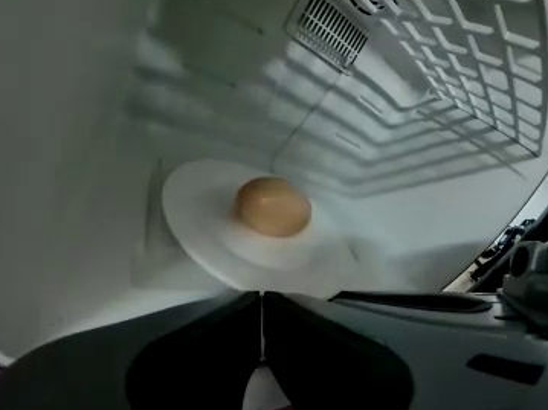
Does a 10 cm opening suffice to grasp the egg across its width? Answer in JSON.
Answer:
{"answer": true}
How far from the camera would you say the egg is? Use cm. Answer in JSON.
Answer:
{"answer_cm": 15.2}
